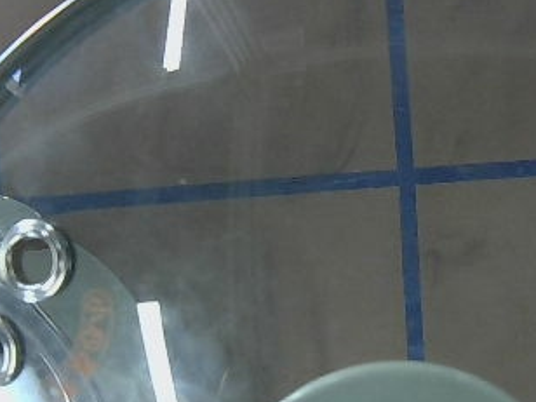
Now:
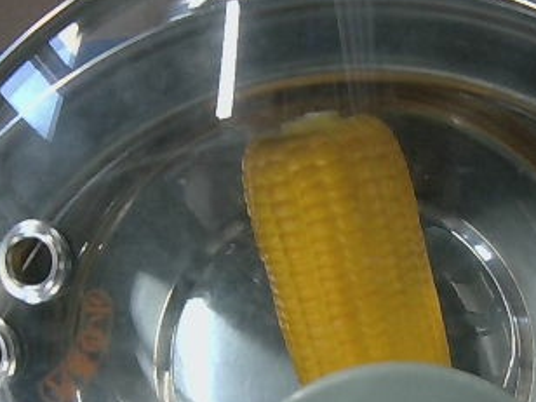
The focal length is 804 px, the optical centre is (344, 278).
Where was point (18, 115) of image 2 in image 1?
out of view
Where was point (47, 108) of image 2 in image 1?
out of view
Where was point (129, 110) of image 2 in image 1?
out of view
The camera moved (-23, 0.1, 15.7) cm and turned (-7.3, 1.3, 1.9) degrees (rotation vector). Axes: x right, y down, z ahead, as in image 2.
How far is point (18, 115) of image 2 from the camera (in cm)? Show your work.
In image 1: out of view, so can't triangulate
Depth ≈ 17.3 cm
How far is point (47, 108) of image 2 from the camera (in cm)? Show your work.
In image 1: out of view, so can't triangulate
Depth ≈ 17.5 cm
